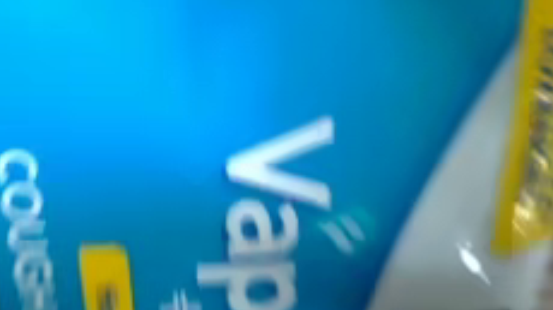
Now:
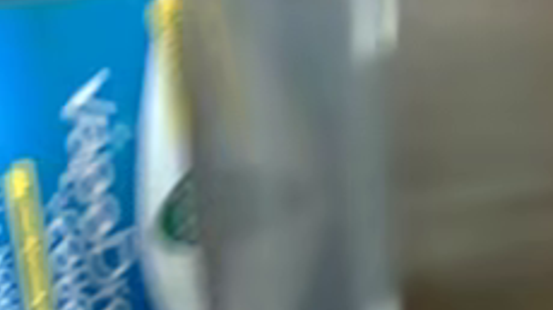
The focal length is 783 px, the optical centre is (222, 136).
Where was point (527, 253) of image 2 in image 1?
out of view
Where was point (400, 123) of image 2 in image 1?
out of view
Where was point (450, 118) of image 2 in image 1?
out of view
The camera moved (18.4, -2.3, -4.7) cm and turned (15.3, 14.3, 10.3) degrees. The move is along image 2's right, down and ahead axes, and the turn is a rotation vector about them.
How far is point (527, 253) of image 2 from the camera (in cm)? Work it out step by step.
Match in image 1: out of view, so can't triangulate
Depth by eye ≈ 29.0 cm
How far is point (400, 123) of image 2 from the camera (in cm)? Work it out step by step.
Match in image 1: out of view, so can't triangulate
Depth by eye ≈ 25.3 cm
